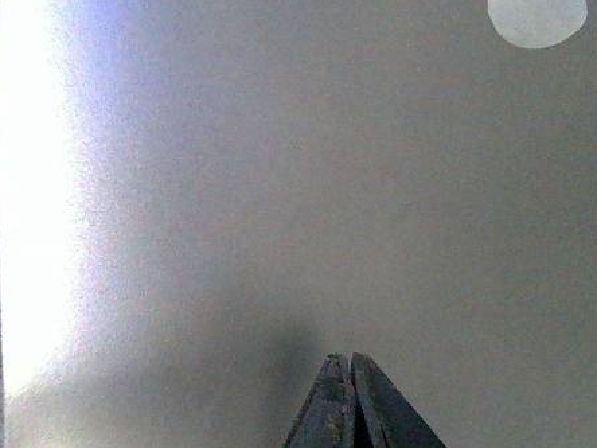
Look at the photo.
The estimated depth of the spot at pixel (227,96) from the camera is 10.9 cm.
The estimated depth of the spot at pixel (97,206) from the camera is 10.2 cm.
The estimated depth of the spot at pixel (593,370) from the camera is 14.3 cm.
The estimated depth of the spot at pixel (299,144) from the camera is 11.3 cm.
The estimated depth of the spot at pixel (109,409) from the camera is 10.1 cm.
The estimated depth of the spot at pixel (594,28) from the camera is 13.9 cm.
